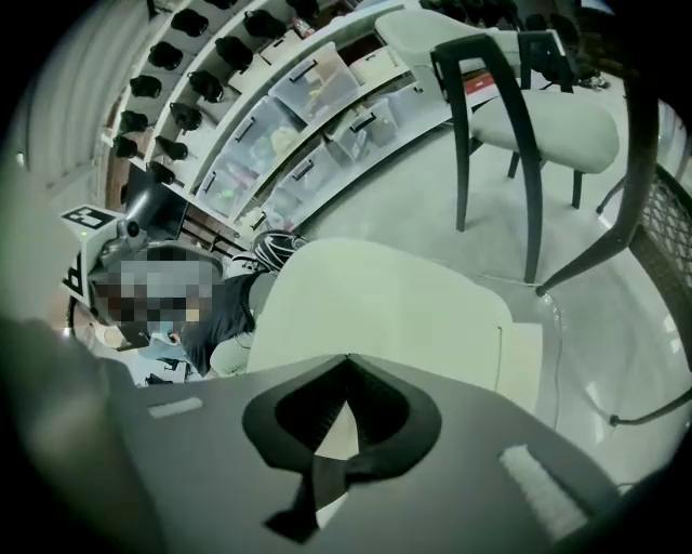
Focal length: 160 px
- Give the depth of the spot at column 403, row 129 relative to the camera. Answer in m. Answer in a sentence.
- The spot at column 403, row 129 has a depth from the camera of 0.847 m.
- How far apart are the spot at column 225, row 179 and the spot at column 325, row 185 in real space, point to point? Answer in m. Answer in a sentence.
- The Euclidean distance from the spot at column 225, row 179 to the spot at column 325, row 185 measures 0.717 m.
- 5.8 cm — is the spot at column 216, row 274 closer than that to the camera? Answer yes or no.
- No.
